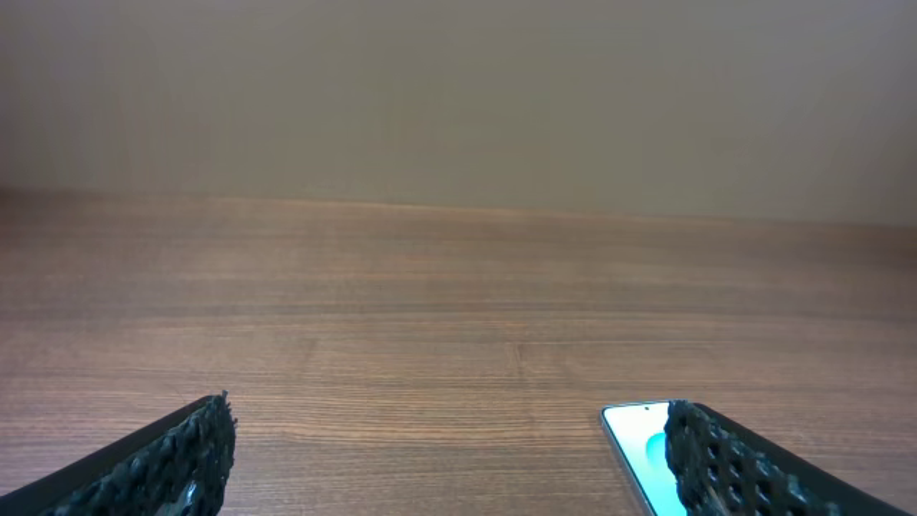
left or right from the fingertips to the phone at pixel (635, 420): right
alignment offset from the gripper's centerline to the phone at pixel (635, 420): 4.7 in right and 6.4 in down
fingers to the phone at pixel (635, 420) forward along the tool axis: 6.4 in
